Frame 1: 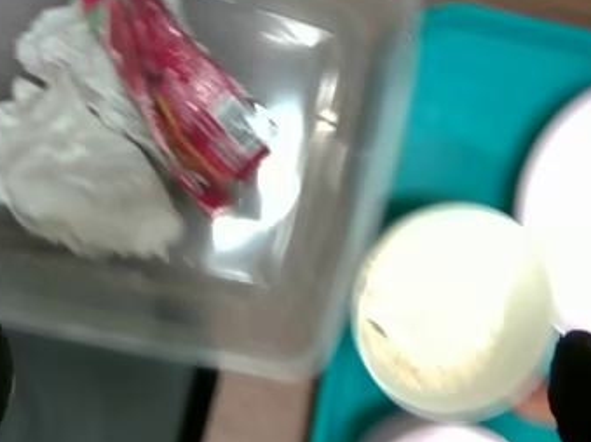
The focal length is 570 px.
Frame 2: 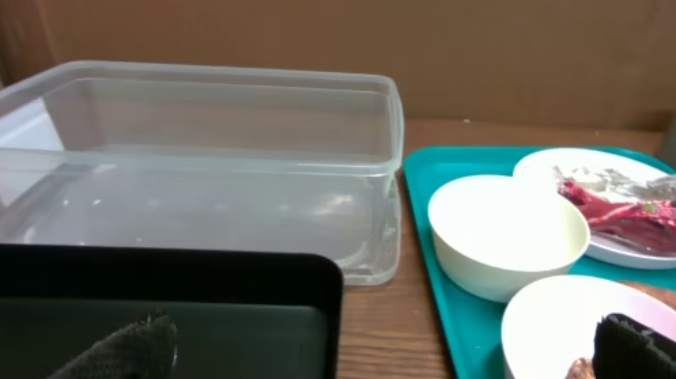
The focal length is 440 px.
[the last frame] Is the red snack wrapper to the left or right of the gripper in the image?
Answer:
right
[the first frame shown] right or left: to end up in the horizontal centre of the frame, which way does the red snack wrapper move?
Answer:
right
